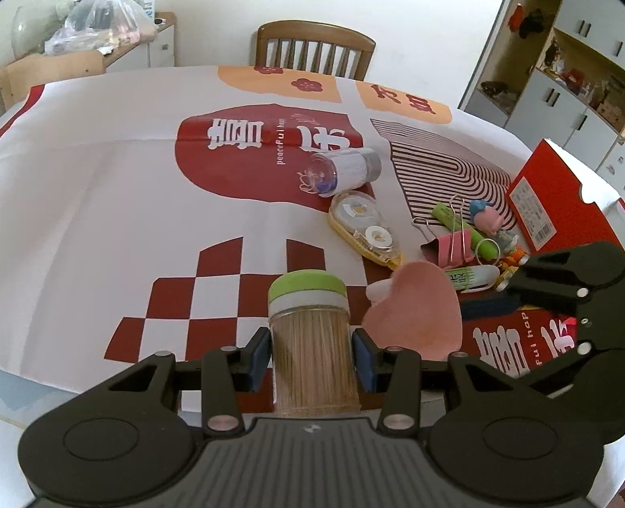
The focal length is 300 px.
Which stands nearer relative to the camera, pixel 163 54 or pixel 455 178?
pixel 455 178

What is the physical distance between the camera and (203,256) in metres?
0.212

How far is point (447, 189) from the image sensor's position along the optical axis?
337 mm

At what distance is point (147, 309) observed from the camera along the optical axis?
0.180 meters

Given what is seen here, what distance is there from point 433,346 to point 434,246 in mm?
113

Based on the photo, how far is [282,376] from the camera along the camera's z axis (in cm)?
12.8

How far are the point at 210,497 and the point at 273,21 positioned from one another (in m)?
1.240

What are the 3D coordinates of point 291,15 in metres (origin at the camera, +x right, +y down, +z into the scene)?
(-0.077, -0.889, 0.855)

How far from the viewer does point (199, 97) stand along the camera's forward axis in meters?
0.375

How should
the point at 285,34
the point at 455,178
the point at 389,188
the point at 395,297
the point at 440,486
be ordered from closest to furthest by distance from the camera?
the point at 440,486 → the point at 395,297 → the point at 389,188 → the point at 455,178 → the point at 285,34

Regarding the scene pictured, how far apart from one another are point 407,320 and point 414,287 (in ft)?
0.071

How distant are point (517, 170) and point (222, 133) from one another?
0.506 m

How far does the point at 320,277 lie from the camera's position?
0.151m

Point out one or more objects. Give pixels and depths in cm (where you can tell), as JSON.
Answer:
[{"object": "toothpick jar", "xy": [310, 328], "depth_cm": 13.6}, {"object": "pink binder clip", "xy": [450, 246], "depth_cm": 24.6}, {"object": "red box", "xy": [555, 199], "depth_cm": 26.5}, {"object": "yellow tape dispenser", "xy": [364, 228], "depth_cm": 24.9}, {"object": "wooden chair", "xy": [315, 48], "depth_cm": 97.8}, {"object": "clear bottle", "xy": [342, 172]}]

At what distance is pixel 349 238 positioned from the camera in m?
0.246

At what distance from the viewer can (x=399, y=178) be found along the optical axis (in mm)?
330

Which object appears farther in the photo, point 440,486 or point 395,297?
point 395,297

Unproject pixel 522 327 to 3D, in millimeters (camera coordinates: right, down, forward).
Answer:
(202, 69, 230)
